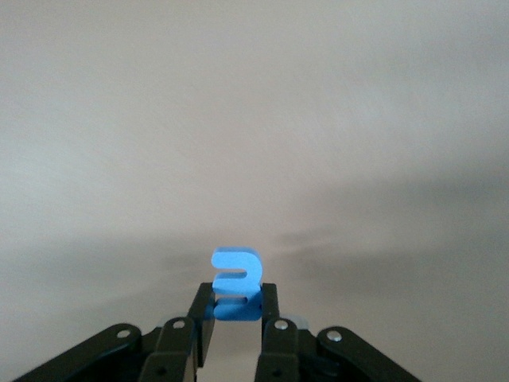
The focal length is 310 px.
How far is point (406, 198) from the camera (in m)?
0.227
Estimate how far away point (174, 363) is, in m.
0.088
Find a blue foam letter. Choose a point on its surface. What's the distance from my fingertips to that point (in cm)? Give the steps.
Where the fingertips would meet: at (237, 311), depth ≈ 16.4 cm
Blue foam letter: at (244, 308), depth ≈ 14.9 cm
Forward = object depth - fingertip depth = 14.9 - 16.4 = -1.5 cm
Right of the fingertips ≈ 0.4 cm
Down from the fingertips ≈ -0.7 cm
Distance = √(forward² + right² + down²) = √((-1.5)² + 0.4² + (-0.7)²) = 1.7 cm
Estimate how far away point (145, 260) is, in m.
0.227
